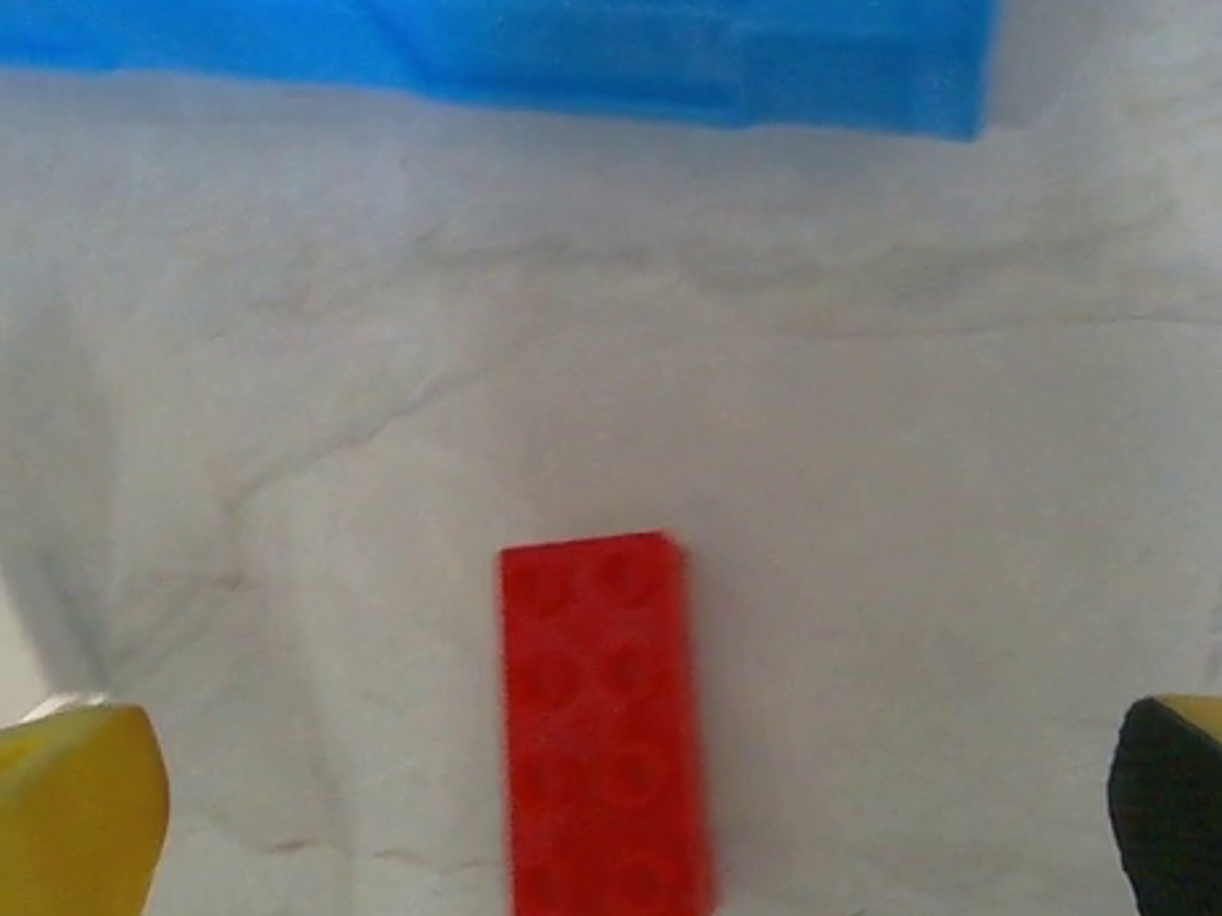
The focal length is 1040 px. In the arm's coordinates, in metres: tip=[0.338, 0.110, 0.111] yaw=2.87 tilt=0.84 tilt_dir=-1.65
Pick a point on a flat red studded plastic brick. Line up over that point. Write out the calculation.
Flat red studded plastic brick: at (605, 735)
Where the gripper would land: (759, 754)
Offset right in the picture ≈ -0.024 m
Offset up in the picture ≈ 0.004 m
Picture right, in the arm's axes = (cos(yaw), sin(yaw)) = (cos(2.87), sin(2.87)) = (-0.963, 0.268)
Picture up, in the arm's axes = (-sin(yaw), cos(yaw)) = (-0.268, -0.963)
Move = offset right × picture right + offset up × picture up = -0.024 × (-0.963, 0.268) + 0.004 × (-0.268, -0.963) = (0.022, -0.010) m
Goal = tip + move = (0.338, 0.110) + (0.022, -0.010) = (0.360, 0.100) m
Length of the move = √(0.022² + (-0.010)²) = 0.024 m
Lined up before the move (within 0.02 m)? 0.024 ≥ 0.02, so no
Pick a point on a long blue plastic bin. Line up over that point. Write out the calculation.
Long blue plastic bin: at (584, 27)
Where the gripper would land: (759, 754)
Offset right in the picture ≈ -0.018 m
Offset up in the picture ≈ 0.117 m
Picture right, in the arm's axes = (cos(yaw), sin(yaw)) = (cos(2.87), sin(2.87)) = (-0.963, 0.268)
Picture up, in the arm's axes = (-sin(yaw), cos(yaw)) = (-0.268, -0.963)
Move = offset right × picture right + offset up × picture up = -0.018 × (-0.963, 0.268) + 0.117 × (-0.268, -0.963) = (-0.014, -0.117) m
Goal = tip + move = (0.338, 0.110) + (-0.014, -0.117) = (0.324, -0.007) m
Length of the move = √((-0.014)² + (-0.117)²) = 0.118 m
Lined up before the move (within 0.02 m)? 0.118 ≥ 0.02, so no
